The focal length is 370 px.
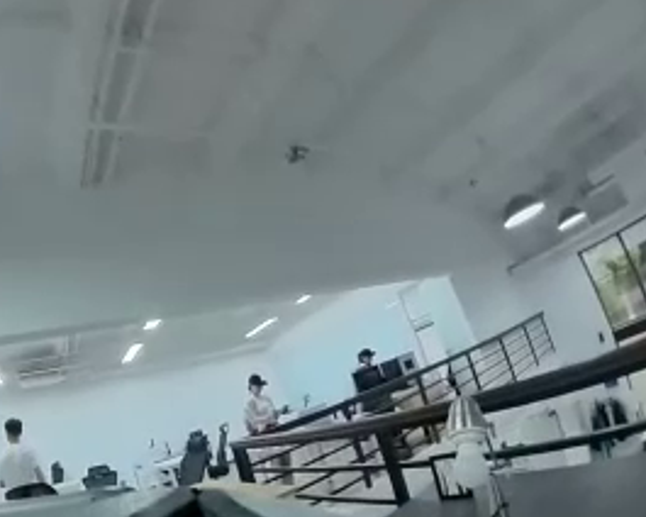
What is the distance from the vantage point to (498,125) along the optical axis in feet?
16.91

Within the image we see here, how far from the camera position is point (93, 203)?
8.792 feet

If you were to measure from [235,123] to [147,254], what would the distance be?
1.47m

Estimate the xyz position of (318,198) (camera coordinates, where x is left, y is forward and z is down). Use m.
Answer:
(0.046, 4.454, -0.709)

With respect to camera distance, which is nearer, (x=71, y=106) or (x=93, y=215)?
(x=71, y=106)

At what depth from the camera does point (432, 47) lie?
3.52 meters

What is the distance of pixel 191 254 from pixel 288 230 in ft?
3.93

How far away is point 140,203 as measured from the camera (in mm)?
2961

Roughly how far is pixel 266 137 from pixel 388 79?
4.476ft

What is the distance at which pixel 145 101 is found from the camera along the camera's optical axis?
8.442 ft

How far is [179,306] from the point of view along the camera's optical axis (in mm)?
2845

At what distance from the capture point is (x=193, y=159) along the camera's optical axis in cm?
341.3

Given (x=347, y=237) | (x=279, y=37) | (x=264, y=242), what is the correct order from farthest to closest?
1. (x=347, y=237)
2. (x=264, y=242)
3. (x=279, y=37)

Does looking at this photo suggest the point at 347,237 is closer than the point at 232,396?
Yes

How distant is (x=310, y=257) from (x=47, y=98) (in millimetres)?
2895

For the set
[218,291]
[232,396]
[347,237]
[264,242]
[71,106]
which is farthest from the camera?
[232,396]

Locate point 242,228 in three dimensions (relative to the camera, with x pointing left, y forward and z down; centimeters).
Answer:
(77.9, 358.4, -31.1)

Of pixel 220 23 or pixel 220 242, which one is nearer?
pixel 220 23

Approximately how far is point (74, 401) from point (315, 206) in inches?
190.85

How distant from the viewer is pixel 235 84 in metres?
2.92

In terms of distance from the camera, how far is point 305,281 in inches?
151.56

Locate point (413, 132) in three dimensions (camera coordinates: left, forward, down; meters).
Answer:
(-1.149, 4.672, -1.543)

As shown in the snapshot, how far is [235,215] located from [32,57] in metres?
2.27
